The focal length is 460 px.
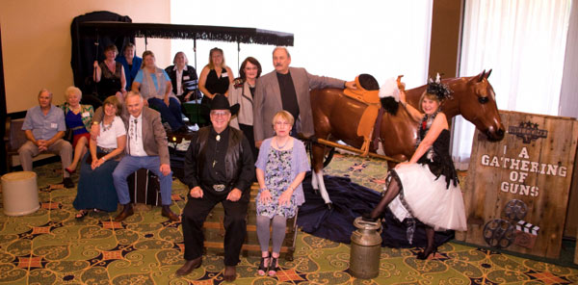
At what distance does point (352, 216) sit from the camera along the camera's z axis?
5.25 metres

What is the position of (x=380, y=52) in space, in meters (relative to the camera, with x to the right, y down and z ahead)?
(1.56, -1.55, 7.83)

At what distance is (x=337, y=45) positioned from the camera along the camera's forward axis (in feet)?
26.7

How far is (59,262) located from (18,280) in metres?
0.38

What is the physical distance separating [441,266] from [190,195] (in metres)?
2.37

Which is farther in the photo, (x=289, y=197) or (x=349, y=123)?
(x=349, y=123)

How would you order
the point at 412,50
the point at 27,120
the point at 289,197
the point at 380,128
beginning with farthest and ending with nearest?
1. the point at 412,50
2. the point at 27,120
3. the point at 380,128
4. the point at 289,197

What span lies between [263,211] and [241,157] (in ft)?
1.69

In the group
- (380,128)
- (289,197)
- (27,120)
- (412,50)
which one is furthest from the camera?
(412,50)

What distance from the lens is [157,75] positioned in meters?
6.98

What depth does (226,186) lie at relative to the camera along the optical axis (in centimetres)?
403

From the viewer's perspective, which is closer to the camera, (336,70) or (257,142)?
(257,142)

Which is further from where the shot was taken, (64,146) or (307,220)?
(64,146)

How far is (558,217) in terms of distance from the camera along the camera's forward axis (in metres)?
4.23

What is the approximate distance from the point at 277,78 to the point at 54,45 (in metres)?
4.60

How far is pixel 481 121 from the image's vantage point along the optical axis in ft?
14.1

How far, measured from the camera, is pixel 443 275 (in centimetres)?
399

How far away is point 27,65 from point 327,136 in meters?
4.83

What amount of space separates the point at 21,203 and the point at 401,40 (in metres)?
5.97

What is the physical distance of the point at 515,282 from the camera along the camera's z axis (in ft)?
12.8

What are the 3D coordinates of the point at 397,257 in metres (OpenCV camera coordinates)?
(1.03, 1.09, 4.33)

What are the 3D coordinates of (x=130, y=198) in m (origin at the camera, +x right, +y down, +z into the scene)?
(-1.79, 0.64, 5.14)

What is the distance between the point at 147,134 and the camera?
4.99m
